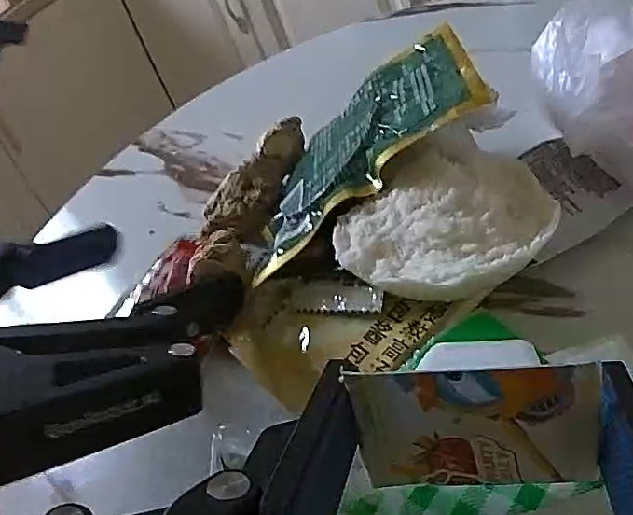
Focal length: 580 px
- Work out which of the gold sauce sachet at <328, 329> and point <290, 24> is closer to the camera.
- the gold sauce sachet at <328, 329>
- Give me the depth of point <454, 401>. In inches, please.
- 4.2 inches
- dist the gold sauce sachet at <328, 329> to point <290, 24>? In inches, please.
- 36.6 inches
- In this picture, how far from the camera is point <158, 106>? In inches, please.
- 55.3 inches
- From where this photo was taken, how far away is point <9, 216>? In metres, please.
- 1.147 metres
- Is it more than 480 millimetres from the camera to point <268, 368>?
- no
